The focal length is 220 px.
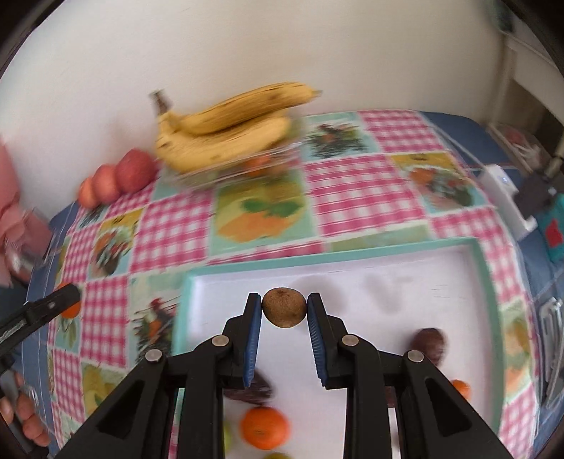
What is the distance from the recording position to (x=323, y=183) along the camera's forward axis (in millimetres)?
246

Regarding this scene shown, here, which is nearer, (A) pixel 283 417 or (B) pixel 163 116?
(A) pixel 283 417

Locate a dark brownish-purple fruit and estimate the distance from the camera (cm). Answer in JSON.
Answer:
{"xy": [429, 344], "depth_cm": 11.8}

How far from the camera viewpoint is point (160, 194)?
30.2 cm

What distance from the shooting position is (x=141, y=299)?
0.21m

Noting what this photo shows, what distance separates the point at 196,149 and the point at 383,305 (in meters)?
0.25

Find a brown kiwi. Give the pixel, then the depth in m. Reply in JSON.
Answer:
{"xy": [284, 308], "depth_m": 0.109}

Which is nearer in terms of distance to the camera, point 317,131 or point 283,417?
point 283,417

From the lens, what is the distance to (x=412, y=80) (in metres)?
0.28

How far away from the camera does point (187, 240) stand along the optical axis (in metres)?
0.23

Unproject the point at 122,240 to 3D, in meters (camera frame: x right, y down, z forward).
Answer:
(-0.234, 0.012, 0.261)

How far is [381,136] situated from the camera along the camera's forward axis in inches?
11.37

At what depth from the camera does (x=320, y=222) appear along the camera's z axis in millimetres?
216

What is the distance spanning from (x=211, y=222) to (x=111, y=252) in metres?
0.18

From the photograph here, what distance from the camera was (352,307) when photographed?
16.9cm

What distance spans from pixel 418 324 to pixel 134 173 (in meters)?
0.42

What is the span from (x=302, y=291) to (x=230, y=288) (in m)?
0.07

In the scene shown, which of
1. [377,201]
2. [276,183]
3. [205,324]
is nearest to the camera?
[205,324]

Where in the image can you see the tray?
(478, 255)

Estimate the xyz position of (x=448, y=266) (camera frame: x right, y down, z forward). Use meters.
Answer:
(0.163, 0.033, 0.168)
